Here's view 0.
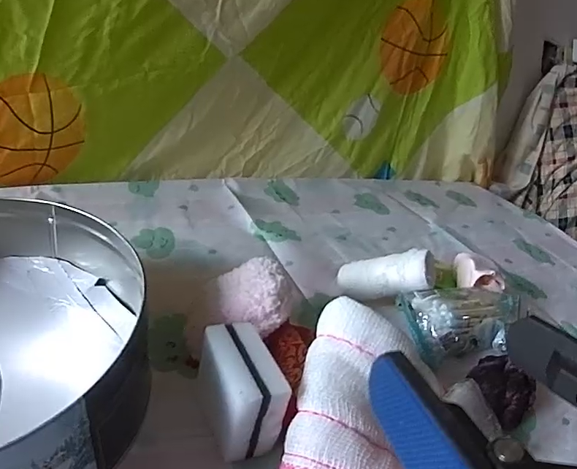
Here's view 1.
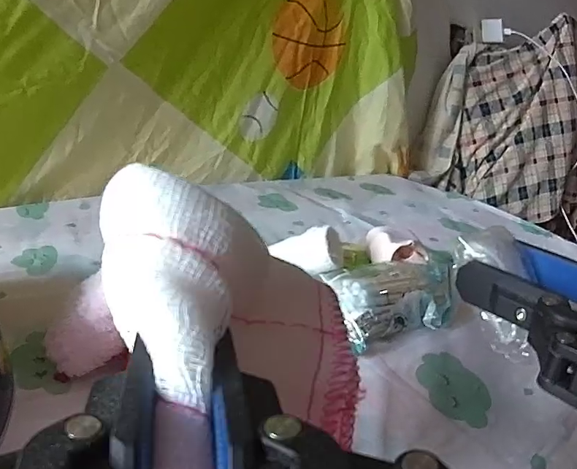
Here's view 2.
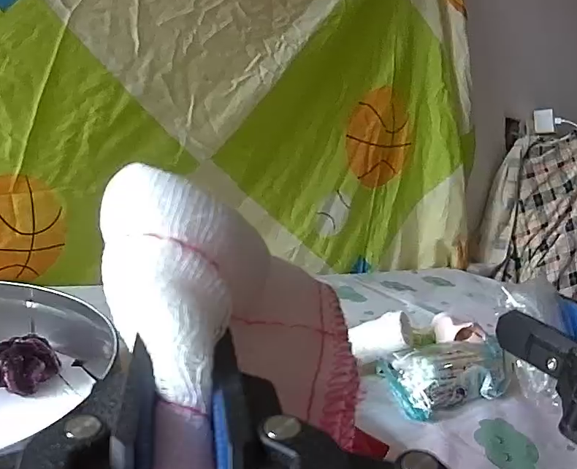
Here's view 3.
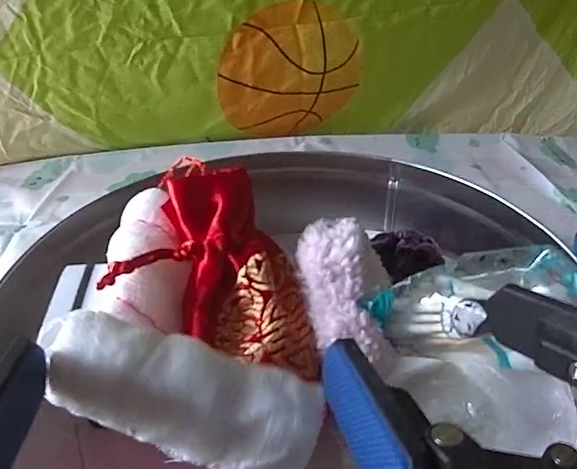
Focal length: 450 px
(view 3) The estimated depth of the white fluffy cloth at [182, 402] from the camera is 11 cm.
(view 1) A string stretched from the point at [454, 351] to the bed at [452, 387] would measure 4 cm.
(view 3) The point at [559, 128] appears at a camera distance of 50 cm.
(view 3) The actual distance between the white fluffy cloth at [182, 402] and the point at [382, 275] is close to 10 cm.
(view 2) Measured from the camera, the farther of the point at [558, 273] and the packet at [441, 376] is the point at [558, 273].
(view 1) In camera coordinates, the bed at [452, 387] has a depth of 24 cm.
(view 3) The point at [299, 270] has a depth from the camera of 17 cm.
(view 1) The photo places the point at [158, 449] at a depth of 9 cm.
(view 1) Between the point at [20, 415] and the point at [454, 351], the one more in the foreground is the point at [20, 415].
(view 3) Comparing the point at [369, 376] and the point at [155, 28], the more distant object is the point at [155, 28].
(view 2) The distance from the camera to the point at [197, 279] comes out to 11 cm.
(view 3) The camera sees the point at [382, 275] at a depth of 18 cm.
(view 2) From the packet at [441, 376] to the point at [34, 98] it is 49 cm.
